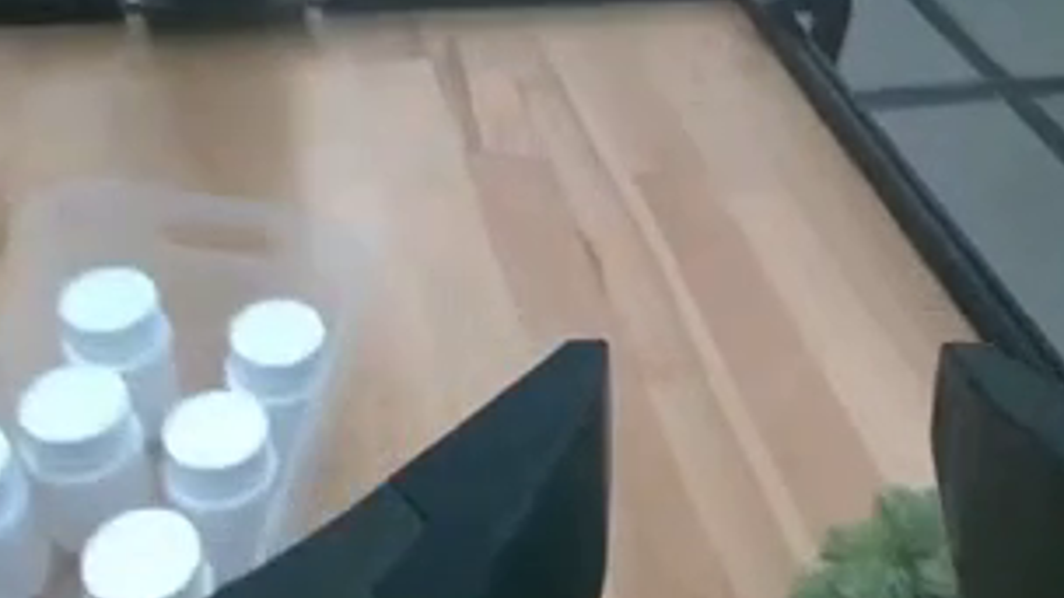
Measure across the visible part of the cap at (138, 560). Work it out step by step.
Physical size ≈ 3.6 cm
Opposite edges: (81, 564), (199, 557)
Size in the image = √((199 − 81)² + (564 − 557)²) = 118 px
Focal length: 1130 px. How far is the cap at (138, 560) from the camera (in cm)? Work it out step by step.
Depth = focal length × physical size / size in the image = 1130 × 3.6 / 118 = 34.5 cm
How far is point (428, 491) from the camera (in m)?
0.073
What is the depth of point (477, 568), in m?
0.065
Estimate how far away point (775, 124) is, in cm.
74.3
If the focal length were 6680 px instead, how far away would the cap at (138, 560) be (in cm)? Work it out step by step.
Depth = focal length × physical size / size in the image = 6680 × 3.6 / 118 = 203.8 cm
